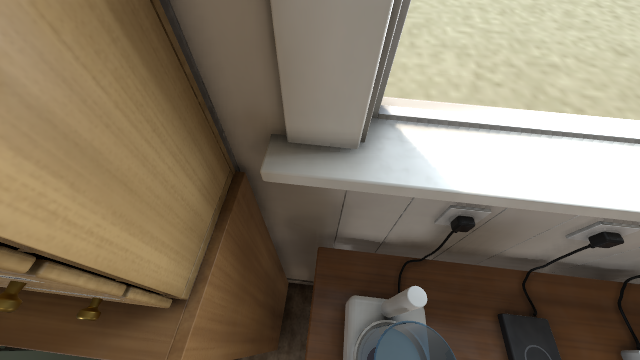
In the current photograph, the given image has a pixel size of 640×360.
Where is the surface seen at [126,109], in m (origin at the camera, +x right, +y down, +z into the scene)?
(-0.170, -0.062, 0.218)

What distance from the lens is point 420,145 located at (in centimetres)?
39.1

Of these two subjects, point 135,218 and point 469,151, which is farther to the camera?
point 469,151

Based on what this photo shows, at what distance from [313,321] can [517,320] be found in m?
0.491

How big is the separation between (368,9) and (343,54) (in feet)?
0.154

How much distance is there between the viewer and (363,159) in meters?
0.373

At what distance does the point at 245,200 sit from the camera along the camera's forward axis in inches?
19.48

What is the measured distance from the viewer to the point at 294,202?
0.587 m

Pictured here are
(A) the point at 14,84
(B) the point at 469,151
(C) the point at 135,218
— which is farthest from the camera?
(B) the point at 469,151

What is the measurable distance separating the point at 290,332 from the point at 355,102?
1276mm

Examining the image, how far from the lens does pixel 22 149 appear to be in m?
0.148

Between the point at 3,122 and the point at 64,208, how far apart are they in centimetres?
6.4

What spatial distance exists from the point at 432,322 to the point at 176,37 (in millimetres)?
751

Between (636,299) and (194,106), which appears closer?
(194,106)

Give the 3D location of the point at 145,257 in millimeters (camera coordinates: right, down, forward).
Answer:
(-184, 82, 261)

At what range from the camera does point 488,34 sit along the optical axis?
3.260 meters

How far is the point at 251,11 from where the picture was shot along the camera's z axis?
0.250 meters

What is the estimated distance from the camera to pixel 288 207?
0.613m

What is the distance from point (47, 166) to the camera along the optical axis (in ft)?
0.531

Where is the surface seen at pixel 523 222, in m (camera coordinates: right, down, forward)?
(0.449, 0.094, 0.546)

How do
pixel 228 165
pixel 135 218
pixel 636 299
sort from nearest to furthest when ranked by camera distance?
pixel 135 218 → pixel 228 165 → pixel 636 299

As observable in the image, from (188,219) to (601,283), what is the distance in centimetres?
102.5

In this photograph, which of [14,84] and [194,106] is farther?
[194,106]
